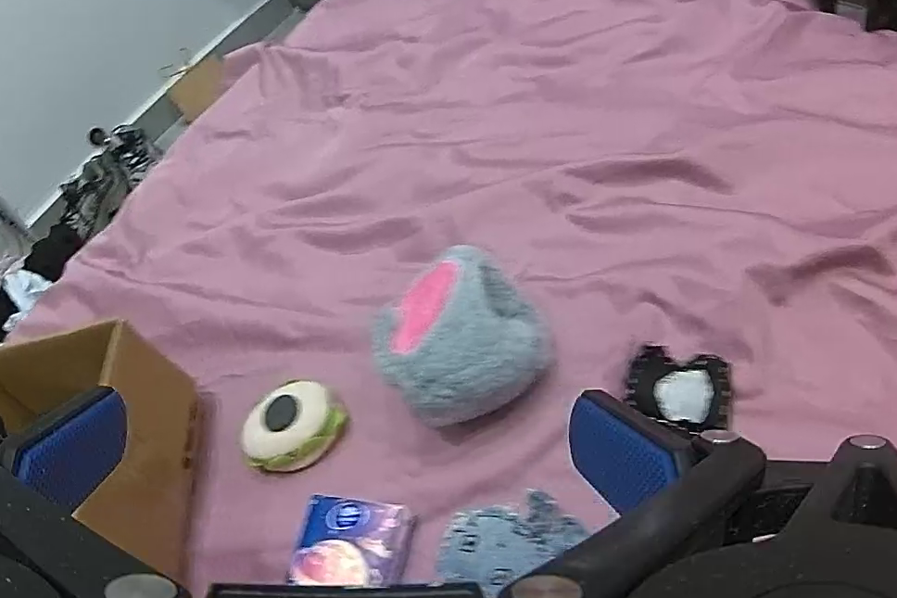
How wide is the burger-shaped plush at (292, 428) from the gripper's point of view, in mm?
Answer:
Around 63 millimeters
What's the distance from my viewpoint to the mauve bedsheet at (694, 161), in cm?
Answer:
Around 39.1 centimeters
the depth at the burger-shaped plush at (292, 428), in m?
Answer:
Around 0.377 meters
